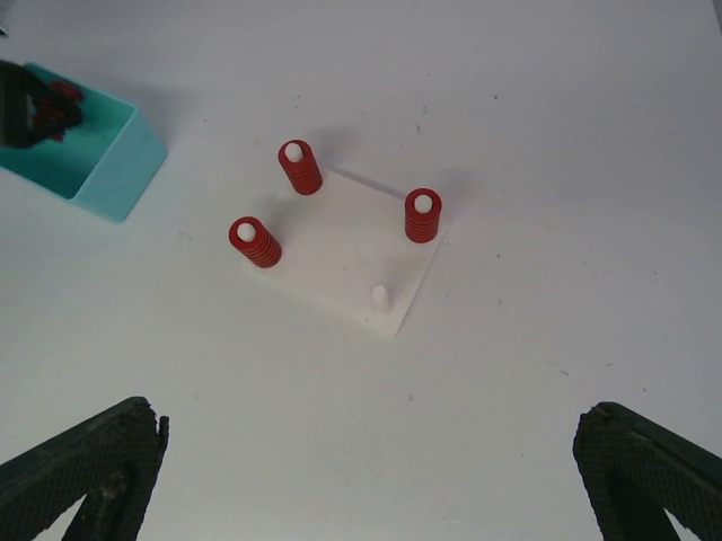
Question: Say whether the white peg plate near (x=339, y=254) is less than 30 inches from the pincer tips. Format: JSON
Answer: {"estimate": true}

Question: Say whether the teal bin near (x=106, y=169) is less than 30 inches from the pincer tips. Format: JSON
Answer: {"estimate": true}

